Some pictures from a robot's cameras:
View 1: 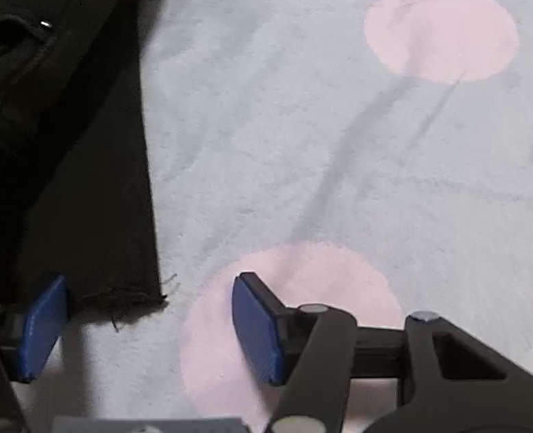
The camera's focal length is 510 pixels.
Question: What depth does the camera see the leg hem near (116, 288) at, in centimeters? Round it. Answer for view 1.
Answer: 18

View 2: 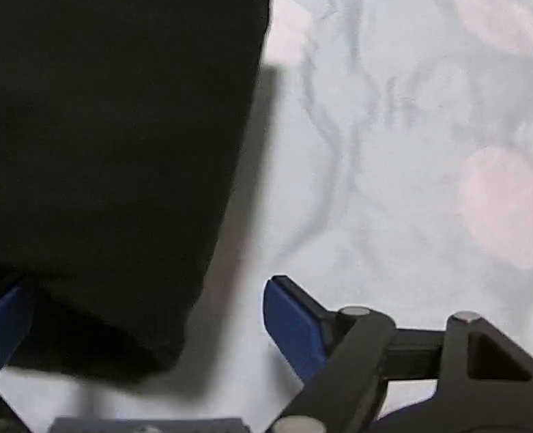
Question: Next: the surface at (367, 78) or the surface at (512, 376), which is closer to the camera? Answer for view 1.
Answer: surface at (512, 376)

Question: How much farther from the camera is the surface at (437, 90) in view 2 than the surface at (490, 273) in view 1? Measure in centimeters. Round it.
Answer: 7

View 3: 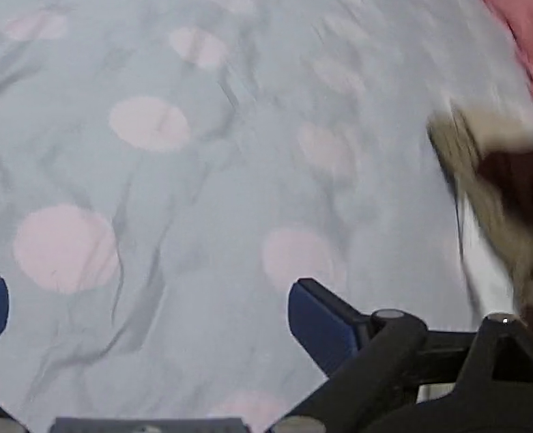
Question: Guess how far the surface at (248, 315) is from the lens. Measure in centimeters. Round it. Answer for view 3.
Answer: 35

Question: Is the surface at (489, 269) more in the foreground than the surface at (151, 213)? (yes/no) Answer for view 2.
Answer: no

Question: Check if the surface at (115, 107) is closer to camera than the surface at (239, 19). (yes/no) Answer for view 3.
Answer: yes

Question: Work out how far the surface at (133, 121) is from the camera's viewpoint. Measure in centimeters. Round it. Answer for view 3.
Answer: 42

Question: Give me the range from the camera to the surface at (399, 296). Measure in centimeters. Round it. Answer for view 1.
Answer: 18

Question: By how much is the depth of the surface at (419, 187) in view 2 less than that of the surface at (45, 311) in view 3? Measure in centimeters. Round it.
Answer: 7

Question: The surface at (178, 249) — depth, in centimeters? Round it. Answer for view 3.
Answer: 36

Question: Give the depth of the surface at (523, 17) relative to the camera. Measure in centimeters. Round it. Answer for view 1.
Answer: 24

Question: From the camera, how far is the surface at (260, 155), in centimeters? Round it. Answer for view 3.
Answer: 46

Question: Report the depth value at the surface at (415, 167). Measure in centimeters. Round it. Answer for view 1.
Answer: 20

